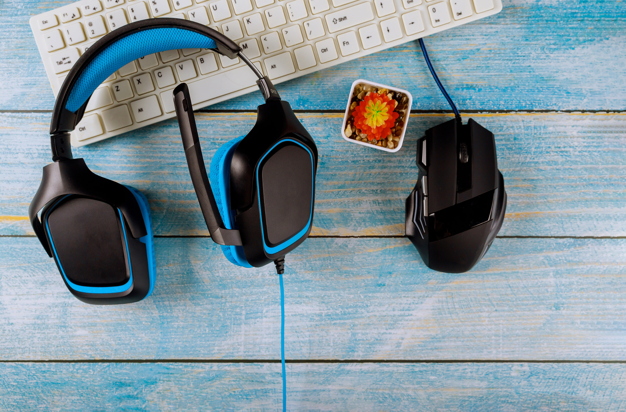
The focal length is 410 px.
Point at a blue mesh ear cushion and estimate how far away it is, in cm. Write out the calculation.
Position in the image: (224, 197)
Edge pixels: (220, 147), (234, 263)
Size in pixels = √((234 − 220)² + (263 − 147)²) = 117 px
True size ≈ 9.2 cm
Depth = focal length × true size ÷ size in pixels = 410 × 9.2 ÷ 117 = 32.2 cm
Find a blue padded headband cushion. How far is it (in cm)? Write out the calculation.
Position in the image: (129, 55)
Edge pixels: (65, 105), (193, 31)
Size in pixels = √((193 − 65)² + (105 − 31)²) = 148 px
True size ≈ 11.4 cm
Depth = focal length × true size ÷ size in pixels = 410 × 11.4 ÷ 148 = 31.6 cm
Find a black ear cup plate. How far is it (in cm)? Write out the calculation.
Position in the image: (286, 191)
Edge pixels: (281, 242), (291, 142)
Size in pixels = √((291 − 281)² + (242 − 142)²) = 100 px
True size ≈ 7.7 cm
Depth = focal length × true size ÷ size in pixels = 410 × 7.7 ÷ 100 = 31.6 cm
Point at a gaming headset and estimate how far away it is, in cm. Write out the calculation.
Position in the image: (121, 213)
Edge pixels: (28, 210), (314, 143)
Size in pixels = √((314 − 28)² + (210 − 143)²) = 294 px
True size ≈ 23.0 cm
Depth = focal length × true size ÷ size in pixels = 410 × 23.0 ÷ 294 = 32.1 cm
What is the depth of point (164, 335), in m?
0.414
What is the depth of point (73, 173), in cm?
32.7
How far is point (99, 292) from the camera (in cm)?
35.3
